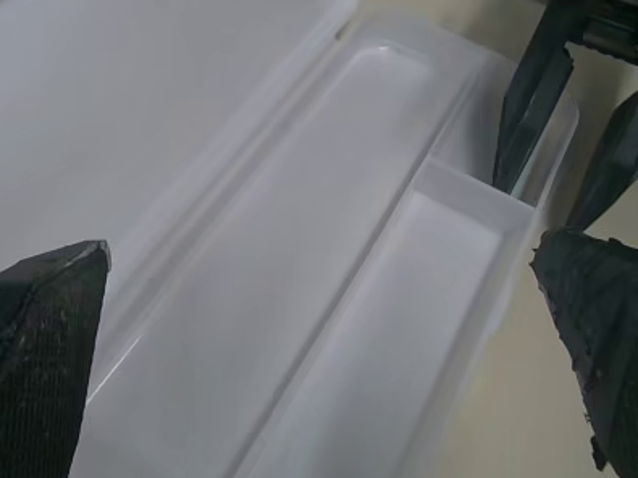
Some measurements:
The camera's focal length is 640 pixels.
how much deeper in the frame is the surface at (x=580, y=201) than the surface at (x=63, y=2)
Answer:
0.071 m
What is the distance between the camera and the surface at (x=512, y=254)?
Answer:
0.208 m
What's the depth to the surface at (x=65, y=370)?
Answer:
0.082 m
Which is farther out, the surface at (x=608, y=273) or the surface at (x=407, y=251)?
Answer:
The surface at (x=407, y=251)
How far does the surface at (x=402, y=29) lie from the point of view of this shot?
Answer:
0.257 m
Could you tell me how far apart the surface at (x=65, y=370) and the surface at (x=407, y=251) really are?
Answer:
0.139 m
